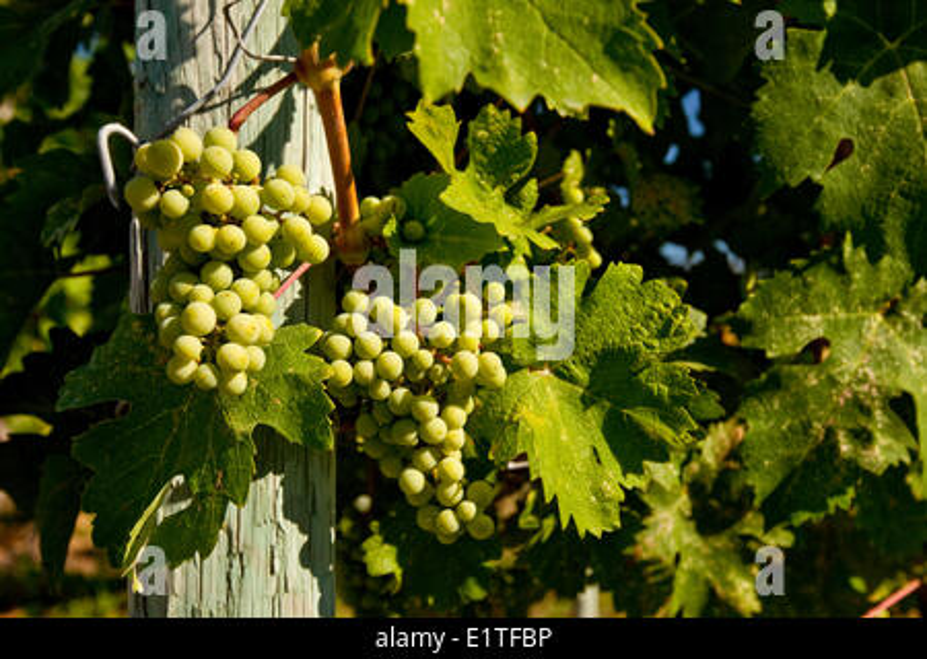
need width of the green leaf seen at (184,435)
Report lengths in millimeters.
136 millimeters.
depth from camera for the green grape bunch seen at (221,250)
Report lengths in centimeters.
63.0 centimeters.
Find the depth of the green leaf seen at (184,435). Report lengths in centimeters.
64.0 centimeters.
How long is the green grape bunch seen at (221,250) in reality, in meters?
0.134 meters.
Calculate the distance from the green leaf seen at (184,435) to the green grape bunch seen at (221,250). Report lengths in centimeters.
9.6 centimeters.
